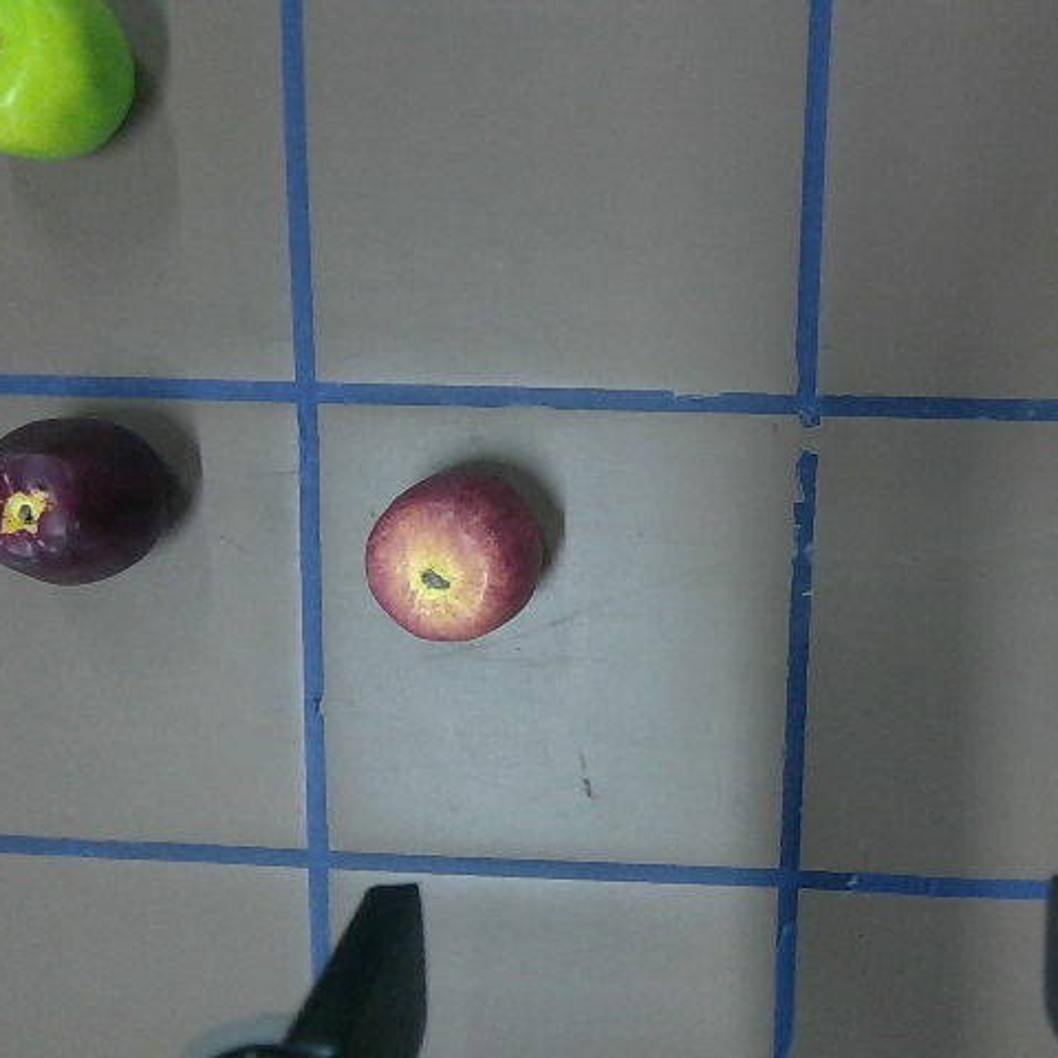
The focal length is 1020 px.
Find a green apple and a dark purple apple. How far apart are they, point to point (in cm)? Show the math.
Green apple: pixel (34, 71), depth ≈ 42.1 cm
Dark purple apple: pixel (62, 501), depth ≈ 43.2 cm
Offset in the image plane ≈ 17.8 cm
Depth offset = 43.2 − 42.1 = 1.1 cm
Straight-line distance = √(offset in the image plane² + depth offset²) = √(17.8² + 1.1²) = 17.8 cm
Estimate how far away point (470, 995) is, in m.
0.526
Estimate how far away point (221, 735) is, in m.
0.511
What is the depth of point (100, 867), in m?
0.523
